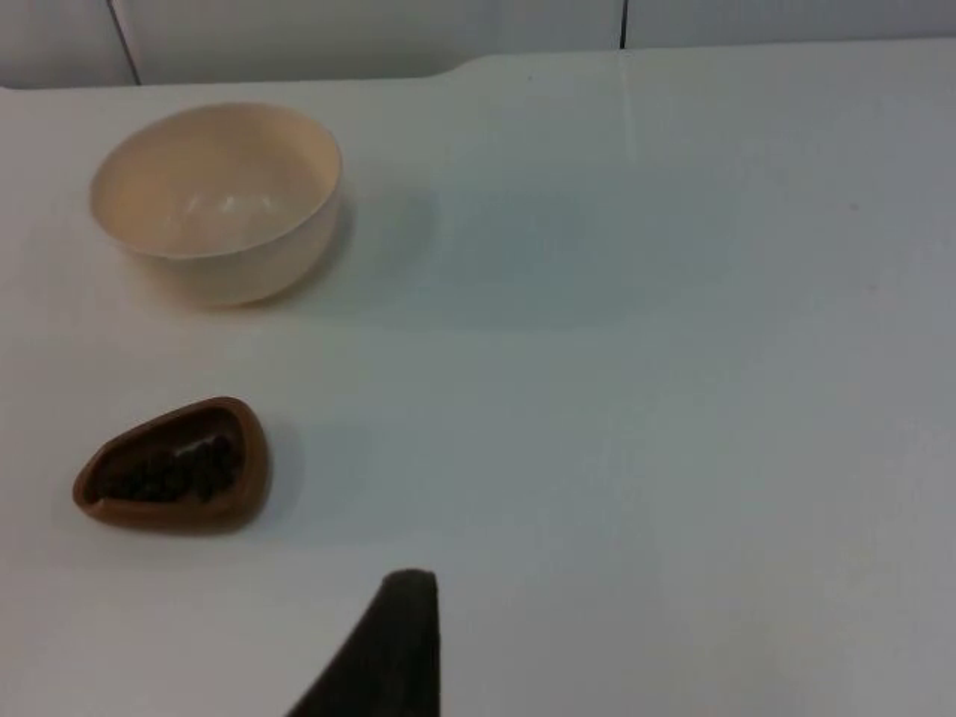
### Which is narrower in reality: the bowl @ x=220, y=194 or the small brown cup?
small brown cup

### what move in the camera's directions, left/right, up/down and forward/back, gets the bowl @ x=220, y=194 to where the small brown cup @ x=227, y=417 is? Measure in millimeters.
37 right, then 142 down, then 121 back

